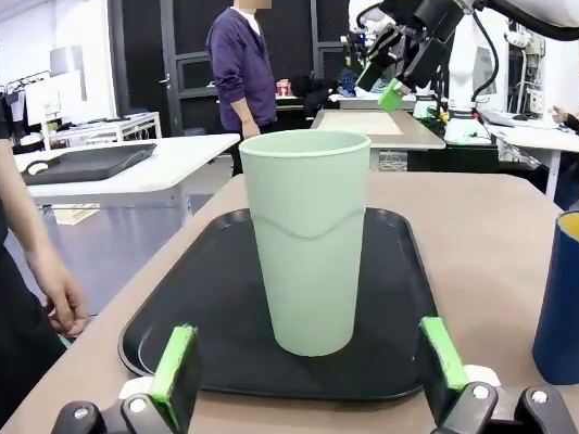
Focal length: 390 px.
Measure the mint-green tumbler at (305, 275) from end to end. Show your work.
Actual span ≈ 17.2 cm
Opposite edges: (305, 130), (305, 355)
Apparent span = 355 - 130 = 225 px
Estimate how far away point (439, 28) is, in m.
0.412
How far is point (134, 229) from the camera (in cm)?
287.7
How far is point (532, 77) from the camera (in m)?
4.021
